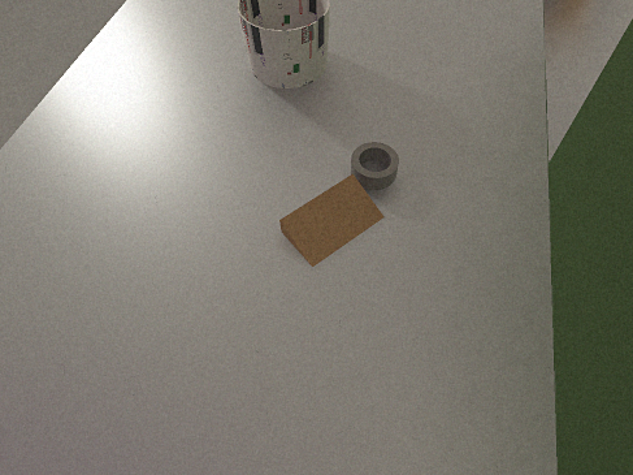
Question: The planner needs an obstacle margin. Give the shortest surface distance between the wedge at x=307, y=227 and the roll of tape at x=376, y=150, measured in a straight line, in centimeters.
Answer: 0.6 centimetres

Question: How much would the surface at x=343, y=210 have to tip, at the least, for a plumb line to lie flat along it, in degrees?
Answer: 68°

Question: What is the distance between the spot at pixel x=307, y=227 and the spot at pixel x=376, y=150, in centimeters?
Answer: 11.4 centimetres

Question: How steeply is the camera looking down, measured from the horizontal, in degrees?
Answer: 58°

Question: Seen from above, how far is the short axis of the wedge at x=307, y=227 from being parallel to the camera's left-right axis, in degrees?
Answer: 55°

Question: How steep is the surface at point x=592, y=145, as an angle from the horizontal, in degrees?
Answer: 90°

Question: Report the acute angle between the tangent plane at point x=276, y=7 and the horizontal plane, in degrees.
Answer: 88°

